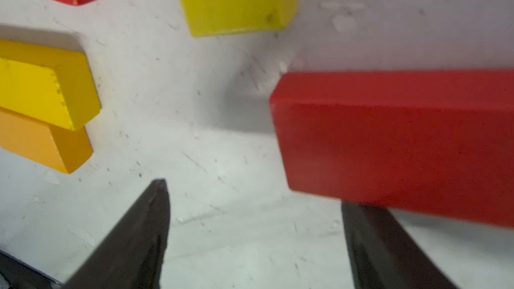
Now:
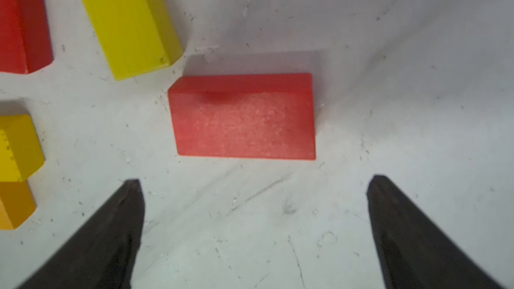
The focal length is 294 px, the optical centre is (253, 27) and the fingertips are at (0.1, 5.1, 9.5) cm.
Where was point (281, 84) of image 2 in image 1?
[491, 93]
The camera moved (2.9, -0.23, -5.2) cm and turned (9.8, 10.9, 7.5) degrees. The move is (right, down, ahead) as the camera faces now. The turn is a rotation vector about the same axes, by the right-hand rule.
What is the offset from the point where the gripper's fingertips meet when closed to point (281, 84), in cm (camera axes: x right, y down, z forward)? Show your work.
In image 1: (491, 93)
Lens distortion: small
Corrected for the turn = (491, 93) rotated by (-9.8, -10.9, -7.5) degrees = (426, 110)
Disparity in x = 426 - 281 = 145 px
Pixels from centre = 426 - 253 = 173 px
Depth = (focal length * move right - pixels from centre * move ahead) / disparity = (294 * 2.9 - 173 * (-5.2)) / 145 = (852.6 - (-899.6)) / 145 = 1752.2 / 145 = 12.1 cm
Right of the camera ~ 1.2 cm
Down from the camera ~ 2.2 cm
Offset = (right, down, depth) - fingertips = (1.2, 2.2, 12.1) - (0.1, 5.1, 9.5) = (1.1, -2.9, 2.6) cm
Between the fingers? no
